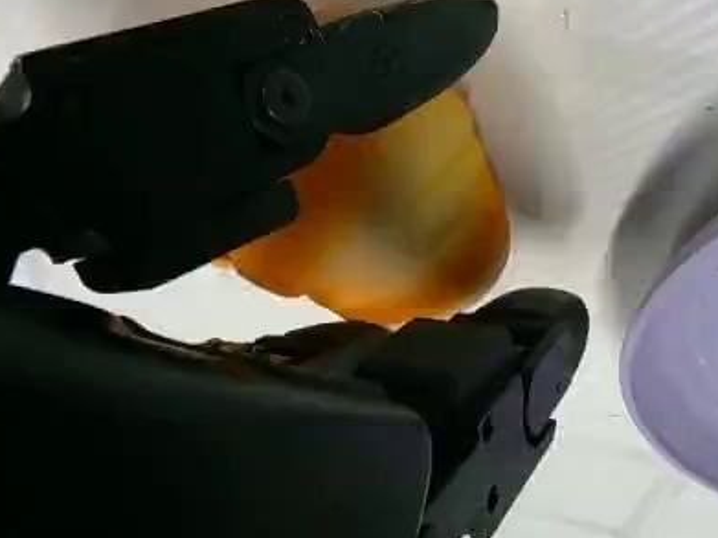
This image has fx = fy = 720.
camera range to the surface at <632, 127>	154 mm.
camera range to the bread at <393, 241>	155 mm.
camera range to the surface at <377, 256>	156 mm.
